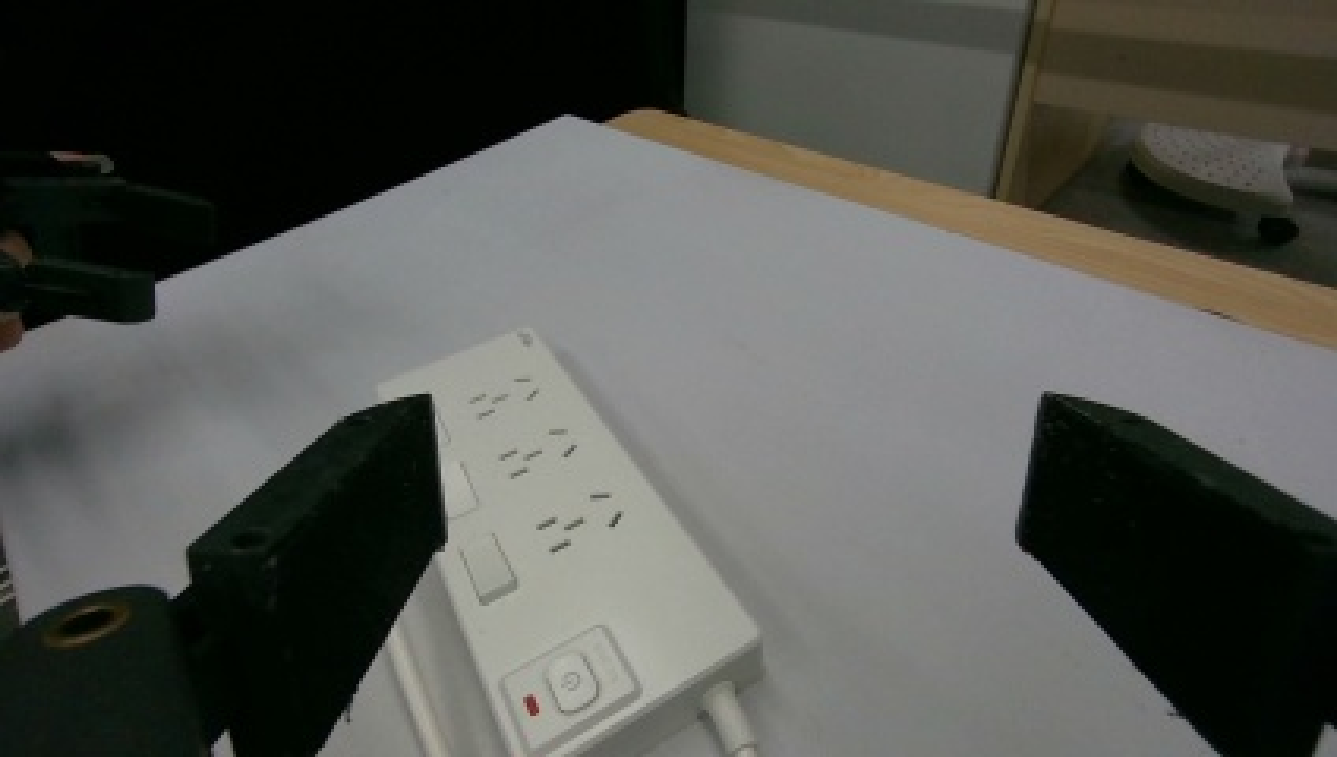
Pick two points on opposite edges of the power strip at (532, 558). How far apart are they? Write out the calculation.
True size ~ 8.4 cm
Endpoints: (449, 590), (667, 507)
Apparent size = sqrt((667 - 449)**2 + (590 - 507)**2) = 233 px
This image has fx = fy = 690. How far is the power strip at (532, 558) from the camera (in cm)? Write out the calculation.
Distance = focal length * true size / apparent size = 690 * 8.4 / 233 = 24.9 cm
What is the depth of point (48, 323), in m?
0.465
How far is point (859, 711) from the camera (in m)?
0.221
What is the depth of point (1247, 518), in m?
0.064
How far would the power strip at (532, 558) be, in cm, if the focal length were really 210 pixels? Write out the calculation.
Distance = focal length * true size / apparent size = 210 * 8.4 / 233 = 7.6 cm
